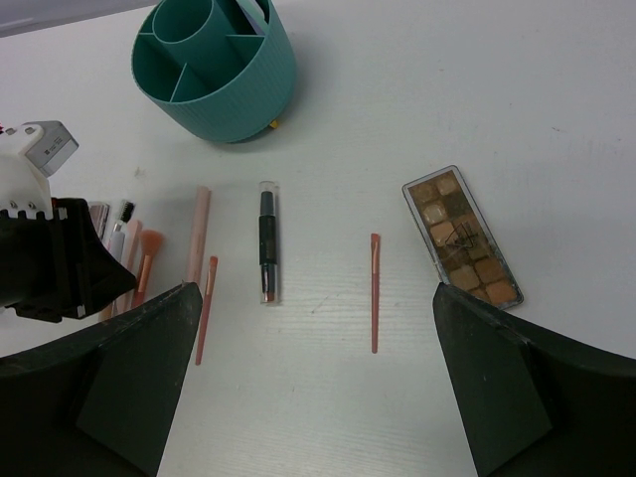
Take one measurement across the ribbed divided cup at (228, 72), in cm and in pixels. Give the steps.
Physical size ~ 16.0 cm
Edge pixels: (132, 72), (296, 72)
Apparent size = 296 - 132 = 164 px
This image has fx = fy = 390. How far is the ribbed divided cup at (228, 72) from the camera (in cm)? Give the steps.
Distance = focal length * physical size / apparent size = 390 * 16.0 / 164 = 38.0 cm
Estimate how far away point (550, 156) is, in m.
0.331
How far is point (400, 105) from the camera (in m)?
0.386
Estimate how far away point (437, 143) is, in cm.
36.4
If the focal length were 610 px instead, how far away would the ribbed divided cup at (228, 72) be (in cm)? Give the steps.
Distance = focal length * physical size / apparent size = 610 * 16.0 / 164 = 59.5 cm
